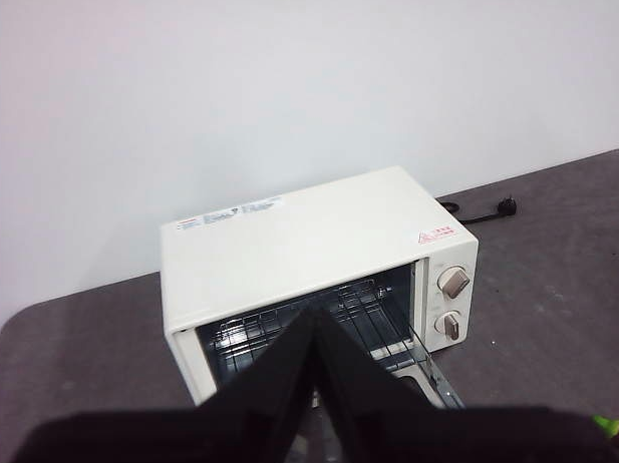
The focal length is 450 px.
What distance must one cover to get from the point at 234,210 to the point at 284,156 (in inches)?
9.18

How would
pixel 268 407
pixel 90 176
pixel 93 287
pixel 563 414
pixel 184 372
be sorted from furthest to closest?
pixel 93 287, pixel 90 176, pixel 184 372, pixel 268 407, pixel 563 414

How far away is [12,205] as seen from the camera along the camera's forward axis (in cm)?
74.0

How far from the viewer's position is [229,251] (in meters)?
0.556

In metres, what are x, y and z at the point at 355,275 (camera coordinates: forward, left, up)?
(0.495, -0.050, -0.048)

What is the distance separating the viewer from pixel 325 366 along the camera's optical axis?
9.8cm

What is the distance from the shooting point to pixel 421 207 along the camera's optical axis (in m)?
0.582

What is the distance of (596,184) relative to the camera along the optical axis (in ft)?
3.085

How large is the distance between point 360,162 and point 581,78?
0.480 metres

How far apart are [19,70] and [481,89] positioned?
2.508 feet

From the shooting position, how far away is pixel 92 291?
2.804 feet

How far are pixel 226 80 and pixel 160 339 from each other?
1.399 feet

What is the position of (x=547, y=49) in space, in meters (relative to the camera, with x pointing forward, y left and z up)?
(0.854, -0.446, 0.342)

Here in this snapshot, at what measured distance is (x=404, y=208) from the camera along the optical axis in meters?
0.585

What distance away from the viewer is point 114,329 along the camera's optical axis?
76.3 centimetres

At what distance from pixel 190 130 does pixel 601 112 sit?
0.856 metres

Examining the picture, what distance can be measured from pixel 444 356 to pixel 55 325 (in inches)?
25.32

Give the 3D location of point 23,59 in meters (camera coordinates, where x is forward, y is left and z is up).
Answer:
(0.637, 0.397, 0.239)

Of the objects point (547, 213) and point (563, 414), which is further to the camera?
point (547, 213)

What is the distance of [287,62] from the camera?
0.737m

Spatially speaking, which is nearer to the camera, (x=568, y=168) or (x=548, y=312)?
(x=548, y=312)

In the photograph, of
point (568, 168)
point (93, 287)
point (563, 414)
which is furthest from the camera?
point (568, 168)

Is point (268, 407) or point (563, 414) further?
point (268, 407)
